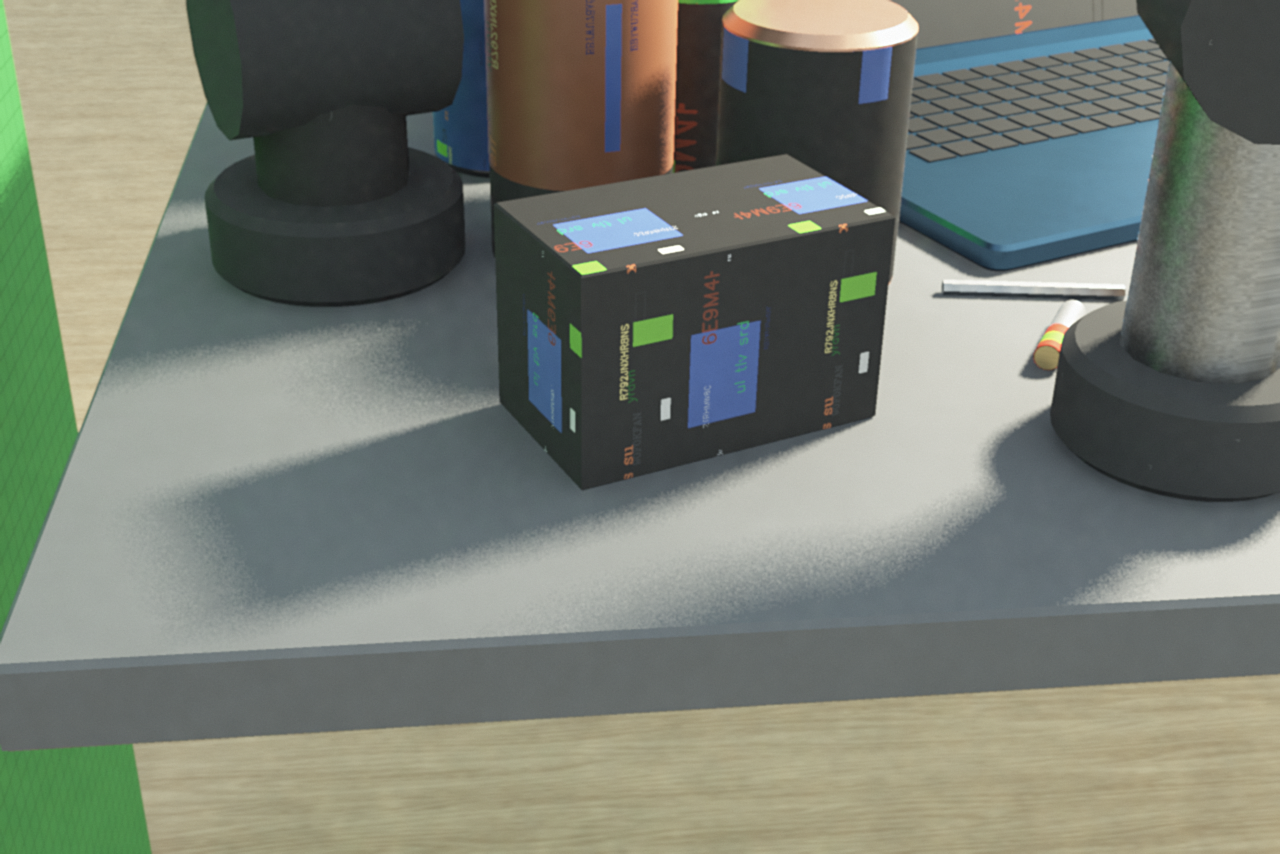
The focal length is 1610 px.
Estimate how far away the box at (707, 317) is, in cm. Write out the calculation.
True span ≈ 13.2 cm
Edge pixels: (498, 353), (887, 288)
Span in the image = √((887 − 498)² + (353 − 288)²) = 394 px
Depth = focal length × true span / span in the image = 1610 × 13.2 / 394 = 53.9 cm
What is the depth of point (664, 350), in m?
0.50
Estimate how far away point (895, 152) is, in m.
0.61
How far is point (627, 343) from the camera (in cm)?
49.4
